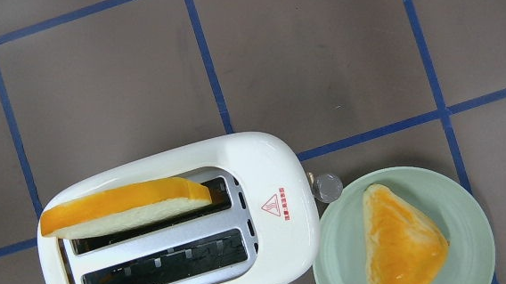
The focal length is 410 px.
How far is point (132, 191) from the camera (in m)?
0.253
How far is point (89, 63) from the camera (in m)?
0.486
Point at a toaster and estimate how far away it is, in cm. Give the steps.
Location: (213, 257)
Edge pixels: (44, 275), (311, 194)
Apparent size = √((311 - 44)² + (275 - 194)²) = 279 px
True size ≈ 22.0 cm
Distance = focal length · true size / apparent size = 410 · 22.0 / 279 = 32.3 cm
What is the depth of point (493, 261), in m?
0.452
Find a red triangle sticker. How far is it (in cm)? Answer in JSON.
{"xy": [272, 206], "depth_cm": 31.4}
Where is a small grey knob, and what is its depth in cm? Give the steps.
Location: (325, 184)
Edge pixels: (325, 174), (325, 202)
Apparent size = 202 - 174 = 28 px
True size ≈ 2.3 cm
Distance = focal length · true size / apparent size = 410 · 2.3 / 28 = 33.7 cm
